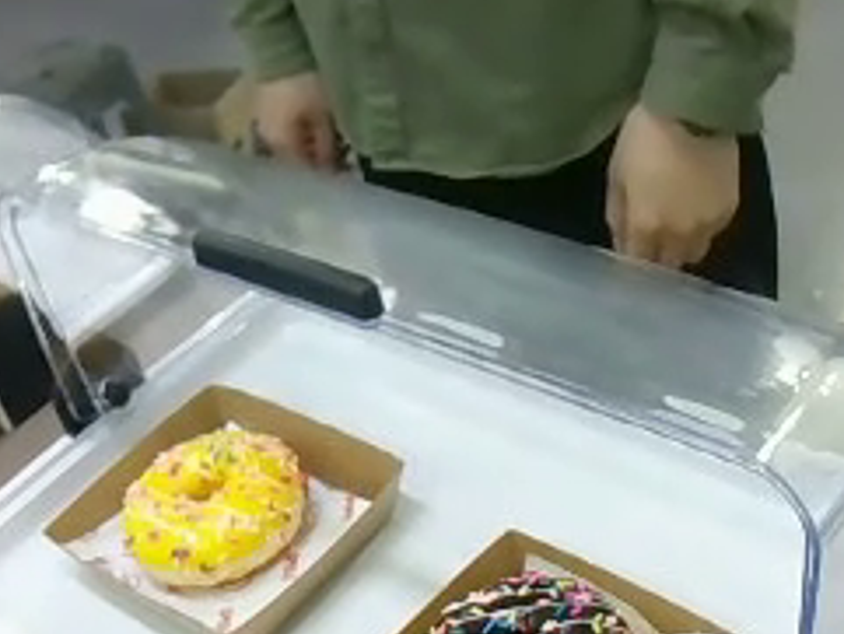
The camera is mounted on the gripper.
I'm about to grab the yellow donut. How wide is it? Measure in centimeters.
9.0
